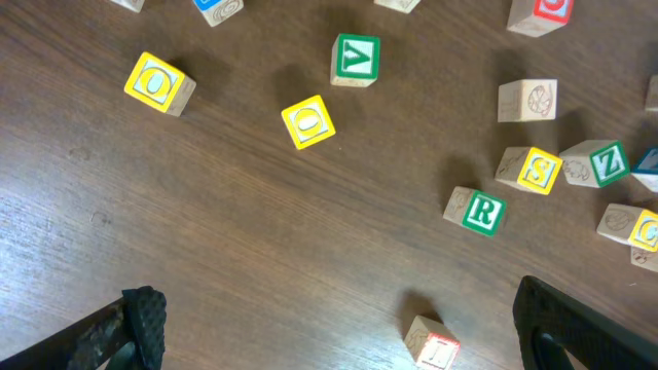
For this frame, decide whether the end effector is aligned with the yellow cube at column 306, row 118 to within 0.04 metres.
Yep

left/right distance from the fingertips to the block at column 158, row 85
0.115 metres left

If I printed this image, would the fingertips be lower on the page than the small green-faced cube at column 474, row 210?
Yep

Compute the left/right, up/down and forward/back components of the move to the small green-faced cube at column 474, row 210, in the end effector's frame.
0.113 metres right; 0.060 metres down; 0.155 metres forward

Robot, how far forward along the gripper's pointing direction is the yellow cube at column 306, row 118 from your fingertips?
0.164 metres

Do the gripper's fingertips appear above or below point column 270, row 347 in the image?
Above

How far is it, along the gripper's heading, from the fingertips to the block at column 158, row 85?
0.159 metres

